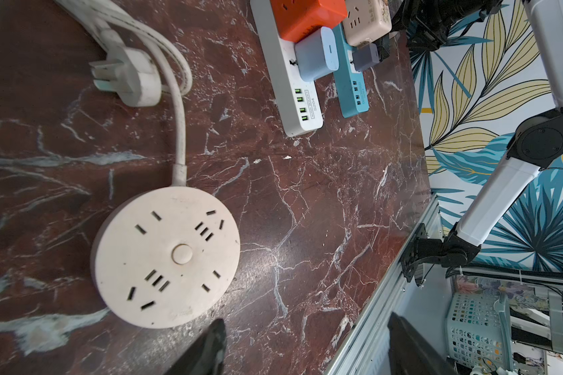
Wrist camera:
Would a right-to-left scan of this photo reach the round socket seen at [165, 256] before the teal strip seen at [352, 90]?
No
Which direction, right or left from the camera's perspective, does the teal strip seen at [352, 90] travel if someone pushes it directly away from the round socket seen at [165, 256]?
Right
